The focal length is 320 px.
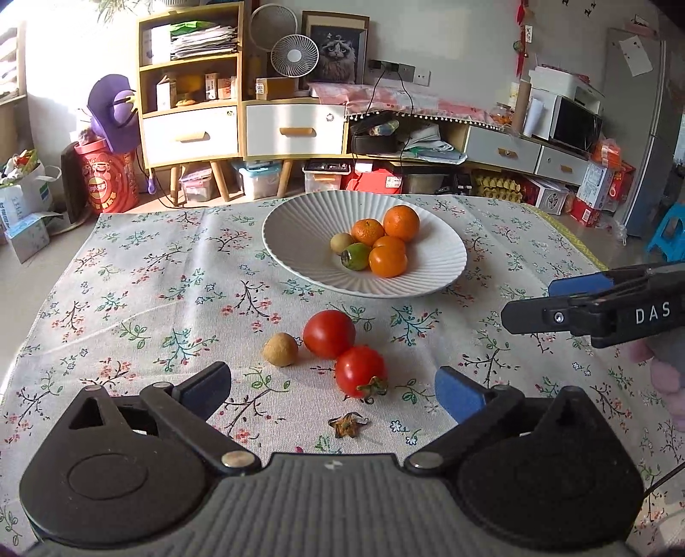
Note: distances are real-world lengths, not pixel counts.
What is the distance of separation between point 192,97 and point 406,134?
83.8 cm

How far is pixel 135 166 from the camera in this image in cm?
105.4

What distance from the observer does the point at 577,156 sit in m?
1.220

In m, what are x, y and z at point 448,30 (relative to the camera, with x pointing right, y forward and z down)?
(0.526, 1.011, -1.196)

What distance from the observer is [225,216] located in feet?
1.277

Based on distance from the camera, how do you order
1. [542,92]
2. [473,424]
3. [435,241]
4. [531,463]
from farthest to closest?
1. [542,92]
2. [435,241]
3. [473,424]
4. [531,463]

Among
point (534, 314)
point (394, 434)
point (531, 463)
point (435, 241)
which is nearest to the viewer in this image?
point (531, 463)

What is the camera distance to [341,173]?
1124mm

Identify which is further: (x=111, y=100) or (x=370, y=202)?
(x=111, y=100)

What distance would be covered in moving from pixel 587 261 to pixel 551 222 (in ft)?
0.435

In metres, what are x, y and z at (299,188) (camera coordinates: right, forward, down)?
(-0.134, 1.230, -0.419)

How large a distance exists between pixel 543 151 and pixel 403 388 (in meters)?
1.559

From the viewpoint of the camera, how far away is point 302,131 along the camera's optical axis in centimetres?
100.8

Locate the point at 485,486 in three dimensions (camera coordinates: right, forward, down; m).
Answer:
(0.027, 0.044, 0.034)

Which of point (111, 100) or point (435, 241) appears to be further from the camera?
point (111, 100)

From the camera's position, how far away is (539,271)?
0.337 meters

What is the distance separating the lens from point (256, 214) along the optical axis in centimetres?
40.3

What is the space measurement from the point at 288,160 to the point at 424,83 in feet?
2.463

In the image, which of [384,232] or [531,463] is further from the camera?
[384,232]

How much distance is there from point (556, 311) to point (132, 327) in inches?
12.06

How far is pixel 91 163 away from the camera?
0.881 meters

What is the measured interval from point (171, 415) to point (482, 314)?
0.917 ft

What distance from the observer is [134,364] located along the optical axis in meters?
0.212
